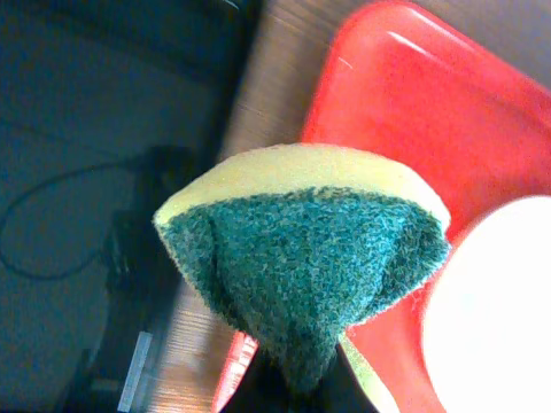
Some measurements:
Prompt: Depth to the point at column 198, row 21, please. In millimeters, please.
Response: 204 millimeters.

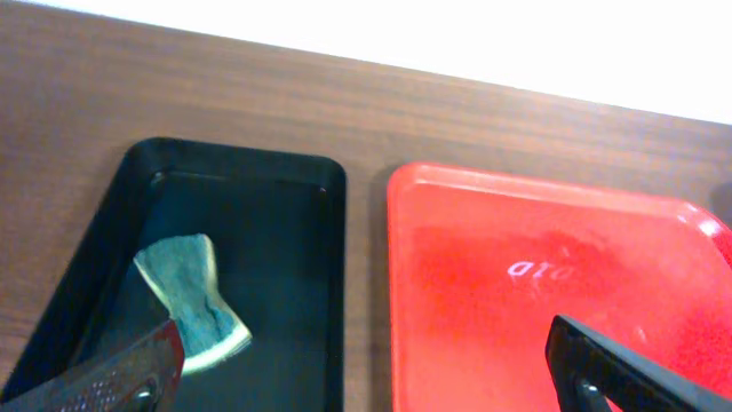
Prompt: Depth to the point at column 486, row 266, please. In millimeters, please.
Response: 357 millimeters.

